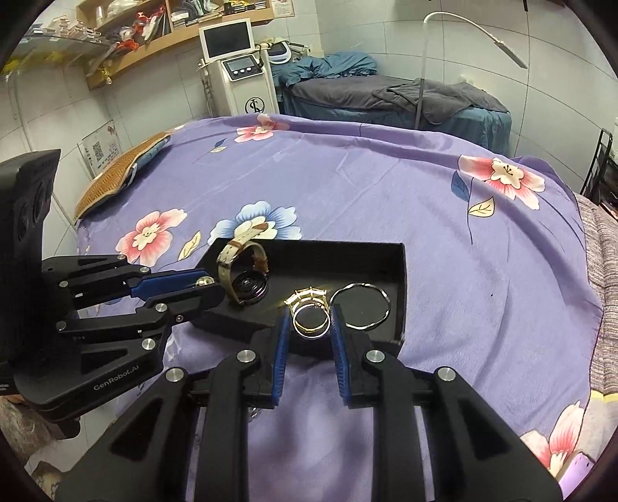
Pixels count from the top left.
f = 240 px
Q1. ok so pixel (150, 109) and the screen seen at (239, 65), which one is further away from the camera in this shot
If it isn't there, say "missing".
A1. pixel (150, 109)

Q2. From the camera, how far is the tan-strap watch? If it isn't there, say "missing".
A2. 263 millimeters

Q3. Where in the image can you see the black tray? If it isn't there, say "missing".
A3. (402, 270)

